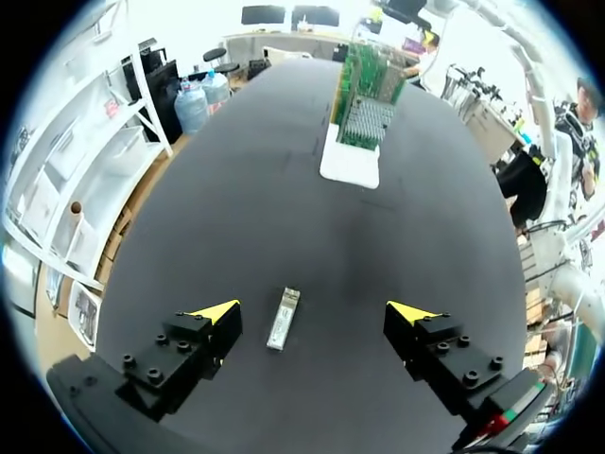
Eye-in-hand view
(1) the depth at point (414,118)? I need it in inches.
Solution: 15.2 in or so.
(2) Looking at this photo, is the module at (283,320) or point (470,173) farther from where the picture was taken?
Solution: Point (470,173).
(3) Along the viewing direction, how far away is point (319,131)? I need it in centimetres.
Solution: Around 29.8 cm.
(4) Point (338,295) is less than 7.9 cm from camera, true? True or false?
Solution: false
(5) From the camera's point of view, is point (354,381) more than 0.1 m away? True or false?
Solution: true
